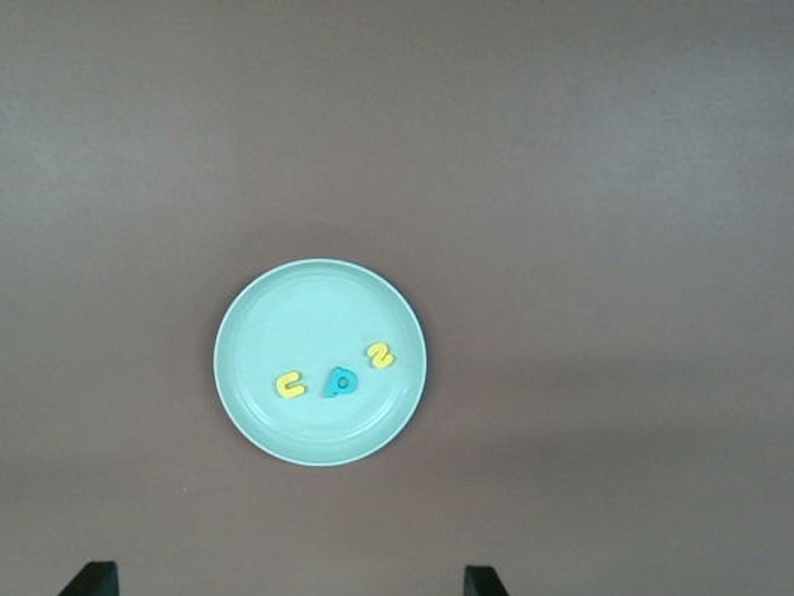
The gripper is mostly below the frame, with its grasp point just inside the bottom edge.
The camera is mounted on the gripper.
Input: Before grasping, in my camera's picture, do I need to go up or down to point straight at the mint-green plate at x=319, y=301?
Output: up
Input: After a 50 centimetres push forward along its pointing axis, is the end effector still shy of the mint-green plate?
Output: no
